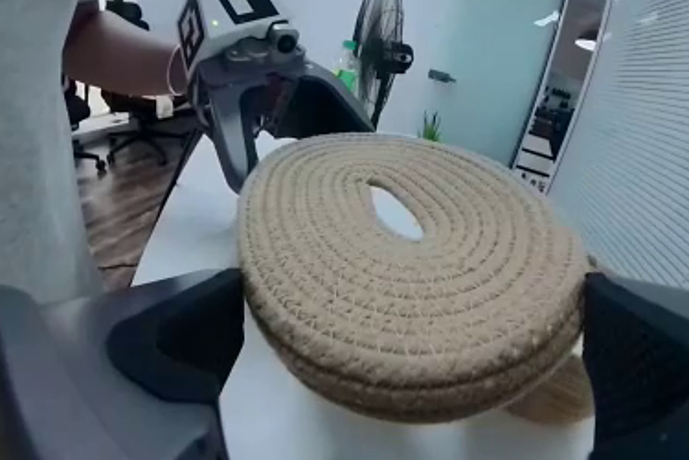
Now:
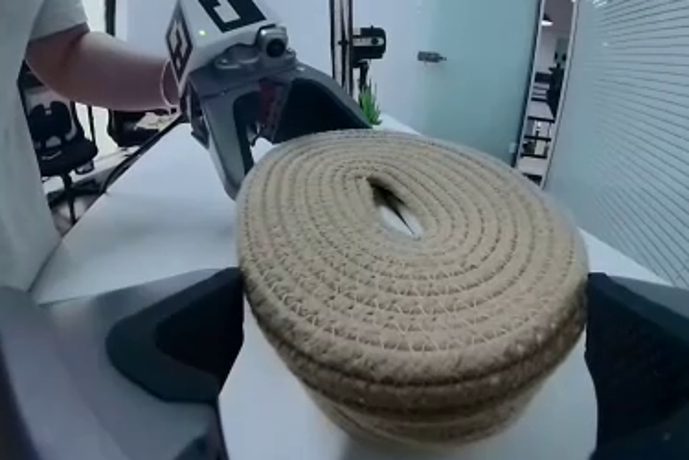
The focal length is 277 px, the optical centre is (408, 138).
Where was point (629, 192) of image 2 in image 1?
[622, 236]
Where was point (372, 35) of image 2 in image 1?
[401, 51]
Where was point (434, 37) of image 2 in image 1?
[449, 58]
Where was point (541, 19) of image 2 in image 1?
[550, 58]
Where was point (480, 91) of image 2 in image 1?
[482, 116]
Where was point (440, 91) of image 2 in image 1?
[445, 110]
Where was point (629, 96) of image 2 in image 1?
[634, 153]
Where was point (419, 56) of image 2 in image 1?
[430, 73]
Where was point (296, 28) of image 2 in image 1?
[311, 22]
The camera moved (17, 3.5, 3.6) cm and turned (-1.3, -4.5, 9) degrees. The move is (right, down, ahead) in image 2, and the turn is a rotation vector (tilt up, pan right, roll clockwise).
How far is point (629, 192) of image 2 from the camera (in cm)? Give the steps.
Same point in image 1: (622, 236)
Lens distortion: too large to triangulate
Estimated depth ≈ 66.0 cm
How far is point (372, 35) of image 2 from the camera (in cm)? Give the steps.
Same point in image 1: (401, 51)
Lens distortion: small
Corrected for the turn = (401, 51) rotated by (1.3, 4.5, -9) degrees = (409, 45)
Shift in x = 409 - 372 = 37 px
Pixels from centre = 409 - 408 = 1 px
Depth = (focal length * move right - pixels from centre * move ahead) / shift = (277 * 17 - 1 * 3.6) / 37 = (4709 - 3.6) / 37 = 4705.4 / 37 = 127.2 cm
